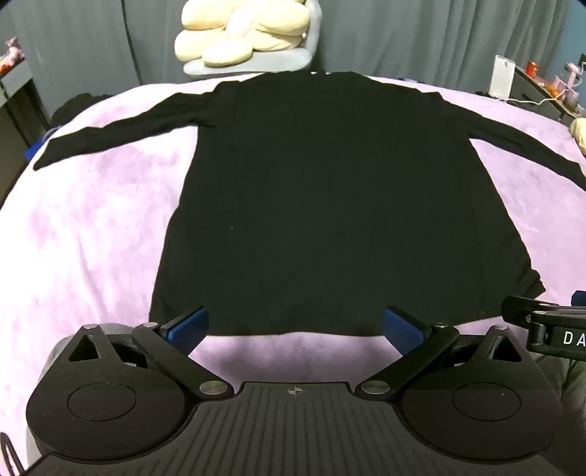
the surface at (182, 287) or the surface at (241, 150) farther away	surface at (241, 150)
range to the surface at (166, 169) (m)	0.351
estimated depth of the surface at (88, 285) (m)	0.250
